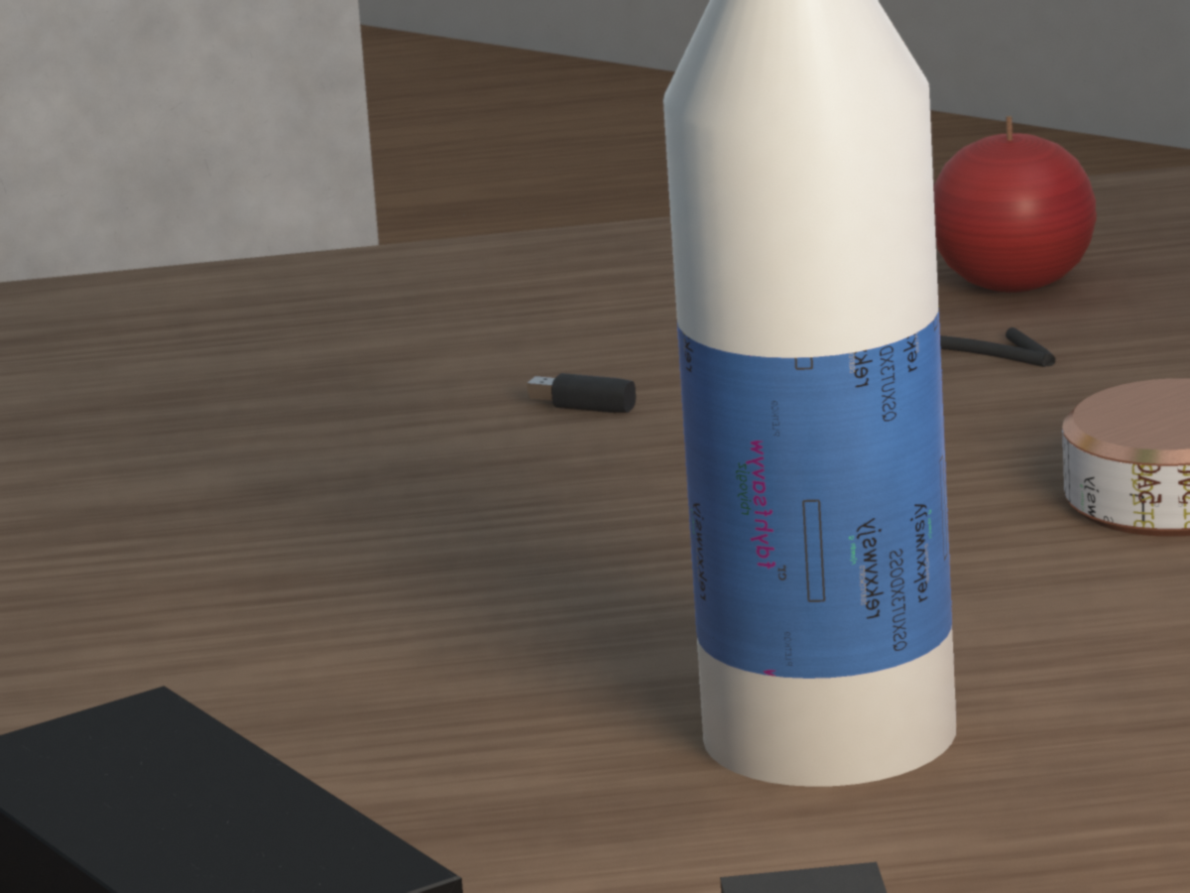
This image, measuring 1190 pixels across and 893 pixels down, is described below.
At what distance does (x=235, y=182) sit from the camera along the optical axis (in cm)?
336.5

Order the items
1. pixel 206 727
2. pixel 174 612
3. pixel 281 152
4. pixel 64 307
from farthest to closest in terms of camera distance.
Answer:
pixel 281 152
pixel 64 307
pixel 174 612
pixel 206 727

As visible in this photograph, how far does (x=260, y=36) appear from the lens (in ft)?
10.932

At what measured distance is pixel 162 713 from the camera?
1696mm

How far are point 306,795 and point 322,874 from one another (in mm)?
60

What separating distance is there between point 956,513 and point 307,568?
249mm

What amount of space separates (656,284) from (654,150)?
9.492ft

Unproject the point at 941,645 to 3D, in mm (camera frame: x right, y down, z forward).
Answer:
(118, 68, 1728)

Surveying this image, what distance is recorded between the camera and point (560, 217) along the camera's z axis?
16.142ft

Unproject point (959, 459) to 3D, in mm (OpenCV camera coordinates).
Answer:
(144, 5, 1998)

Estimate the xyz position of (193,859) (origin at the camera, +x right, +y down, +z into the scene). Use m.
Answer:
(-0.126, 0.129, 1.587)

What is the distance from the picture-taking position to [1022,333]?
211.3 centimetres

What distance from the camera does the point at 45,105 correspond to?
10.931ft

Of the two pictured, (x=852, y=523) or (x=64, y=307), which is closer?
(x=852, y=523)

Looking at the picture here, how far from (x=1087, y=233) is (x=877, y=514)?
49.9 centimetres

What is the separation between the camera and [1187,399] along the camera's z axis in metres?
1.945

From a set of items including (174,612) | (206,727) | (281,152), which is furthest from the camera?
(281,152)

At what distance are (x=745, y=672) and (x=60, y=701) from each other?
27.0 centimetres

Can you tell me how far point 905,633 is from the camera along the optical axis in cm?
171.0

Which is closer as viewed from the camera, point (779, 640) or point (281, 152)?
point (779, 640)

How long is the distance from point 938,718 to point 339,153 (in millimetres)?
1683

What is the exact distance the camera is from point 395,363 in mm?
2145
